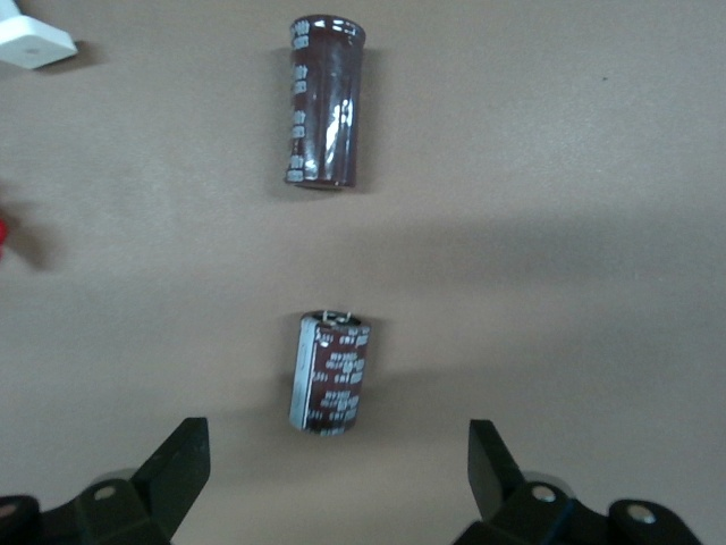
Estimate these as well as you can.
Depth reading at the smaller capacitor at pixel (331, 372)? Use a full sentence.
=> The depth of the smaller capacitor at pixel (331, 372) is 17.8 centimeters.
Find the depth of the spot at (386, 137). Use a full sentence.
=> The range from the camera to the spot at (386, 137) is 19.4 centimeters.
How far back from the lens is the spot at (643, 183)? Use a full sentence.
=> The spot at (643, 183) has a depth from the camera of 19.9 centimeters.
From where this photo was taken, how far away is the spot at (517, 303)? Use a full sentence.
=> From the viewpoint of this photo, the spot at (517, 303) is 20.5 centimeters away.
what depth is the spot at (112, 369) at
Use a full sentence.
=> The camera is separated from the spot at (112, 369) by 20.4 centimeters.
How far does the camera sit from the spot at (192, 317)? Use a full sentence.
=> The range from the camera to the spot at (192, 317) is 20.2 centimeters.
